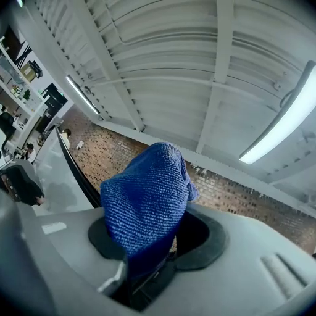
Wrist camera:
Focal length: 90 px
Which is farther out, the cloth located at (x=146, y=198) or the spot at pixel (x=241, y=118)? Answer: the spot at pixel (x=241, y=118)
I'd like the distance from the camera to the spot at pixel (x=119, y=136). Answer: 2.30 m
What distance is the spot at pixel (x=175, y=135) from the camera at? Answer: 1.94 m
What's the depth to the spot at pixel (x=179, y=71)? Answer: 0.79 m
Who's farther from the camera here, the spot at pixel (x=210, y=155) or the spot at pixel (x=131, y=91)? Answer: the spot at pixel (x=210, y=155)
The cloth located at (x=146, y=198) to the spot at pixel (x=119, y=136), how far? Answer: 2.52 m
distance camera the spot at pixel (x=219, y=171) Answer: 1.48 m
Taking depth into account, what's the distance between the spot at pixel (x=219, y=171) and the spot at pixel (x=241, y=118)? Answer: 0.97 m
